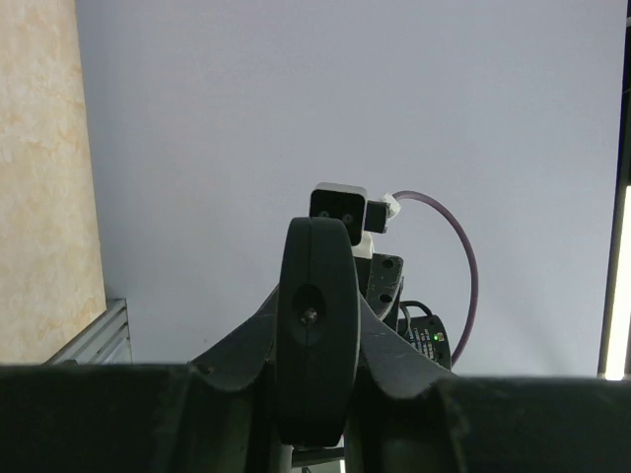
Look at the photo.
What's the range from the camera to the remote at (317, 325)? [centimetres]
7.2 cm
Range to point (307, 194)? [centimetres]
76.3 cm
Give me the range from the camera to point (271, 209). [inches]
30.0 in
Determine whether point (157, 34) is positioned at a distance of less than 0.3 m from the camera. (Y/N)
N
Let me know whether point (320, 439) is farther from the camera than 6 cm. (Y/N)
Y
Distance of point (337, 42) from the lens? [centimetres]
72.1 cm
